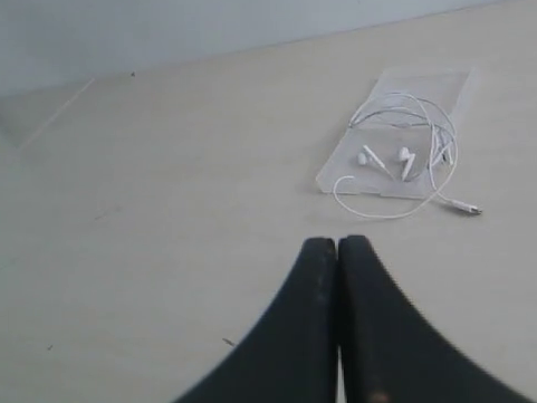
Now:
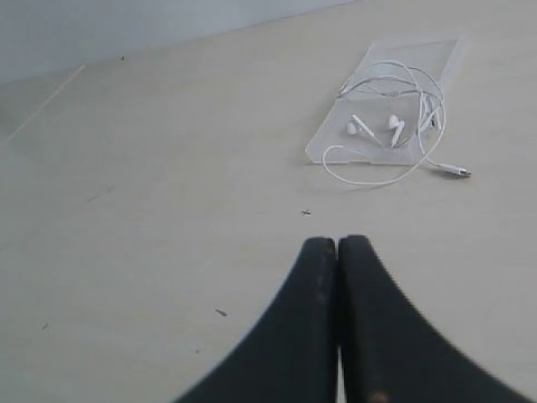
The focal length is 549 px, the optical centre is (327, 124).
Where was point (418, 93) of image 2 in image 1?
[429, 126]
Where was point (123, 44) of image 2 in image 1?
[131, 61]
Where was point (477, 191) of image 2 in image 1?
[489, 229]
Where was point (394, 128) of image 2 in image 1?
[405, 161]
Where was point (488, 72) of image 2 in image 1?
[499, 108]
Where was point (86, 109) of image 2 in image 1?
[93, 126]
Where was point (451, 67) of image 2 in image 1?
[462, 101]
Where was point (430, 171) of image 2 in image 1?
[441, 206]
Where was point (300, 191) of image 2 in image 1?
[310, 220]
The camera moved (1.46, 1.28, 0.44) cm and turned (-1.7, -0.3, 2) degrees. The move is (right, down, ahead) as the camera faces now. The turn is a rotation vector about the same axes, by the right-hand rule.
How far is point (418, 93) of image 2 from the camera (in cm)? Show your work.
Same point in image 1: (429, 126)
Lens distortion: small
Without the rotation = (429, 126) rotated by (1.7, 0.3, -2) degrees = (432, 106)
Disparity in x = 432 - 418 = 14 px
Pixels from centre = 432 - 327 = 105 px
Depth = (focal length * move right - pixels from centre * move ahead) / disparity = (549 * 1.46 - 105 * 0.44) / 14 = (801.54 - 46.2) / 14 = 755.34 / 14 = 54.0 cm
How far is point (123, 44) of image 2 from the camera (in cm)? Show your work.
Same point in image 1: (131, 61)
Lens distortion: small
Without the rotation = (131, 61) rotated by (1.7, 0.3, -2) degrees = (131, 51)
Disparity in x = 131 - 123 = 8 px, too small to triangulate
Depth by eye ~ 100.1 cm
